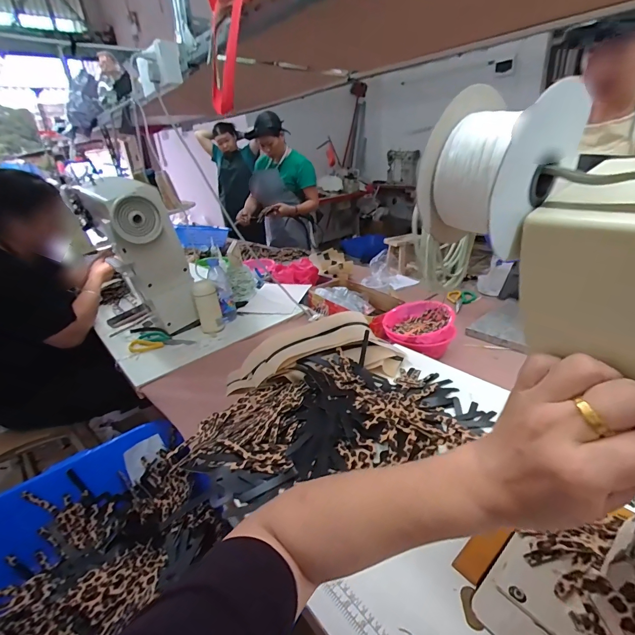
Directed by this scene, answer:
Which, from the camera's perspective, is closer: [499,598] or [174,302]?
[499,598]

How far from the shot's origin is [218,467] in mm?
599

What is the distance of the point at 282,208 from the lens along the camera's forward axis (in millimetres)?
2040

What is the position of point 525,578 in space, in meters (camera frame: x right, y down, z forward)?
(0.231, 0.290, 0.400)

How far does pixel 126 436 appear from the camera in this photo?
86.0 cm

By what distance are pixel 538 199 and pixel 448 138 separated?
6.2 centimetres

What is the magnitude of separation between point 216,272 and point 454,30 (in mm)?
996

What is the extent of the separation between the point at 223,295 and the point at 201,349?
7.99 inches

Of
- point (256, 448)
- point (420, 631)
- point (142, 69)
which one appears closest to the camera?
point (420, 631)

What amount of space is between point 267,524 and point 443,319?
812 millimetres

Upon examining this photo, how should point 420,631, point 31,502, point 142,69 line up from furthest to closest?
point 142,69 > point 31,502 > point 420,631

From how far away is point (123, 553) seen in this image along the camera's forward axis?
2.246ft

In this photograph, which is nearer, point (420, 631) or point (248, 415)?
point (420, 631)

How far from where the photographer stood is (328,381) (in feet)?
2.358

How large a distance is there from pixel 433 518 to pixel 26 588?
32.29 inches

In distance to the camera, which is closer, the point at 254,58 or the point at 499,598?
the point at 499,598

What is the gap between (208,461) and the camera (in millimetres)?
613

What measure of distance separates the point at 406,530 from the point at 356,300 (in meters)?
1.017

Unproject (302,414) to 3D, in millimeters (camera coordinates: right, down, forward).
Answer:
(-28, 178, 663)

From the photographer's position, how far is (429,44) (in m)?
1.084

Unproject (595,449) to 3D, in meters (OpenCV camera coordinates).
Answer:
(0.139, 0.066, 0.179)

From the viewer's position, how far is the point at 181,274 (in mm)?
1021

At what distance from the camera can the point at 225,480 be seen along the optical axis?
0.571 metres
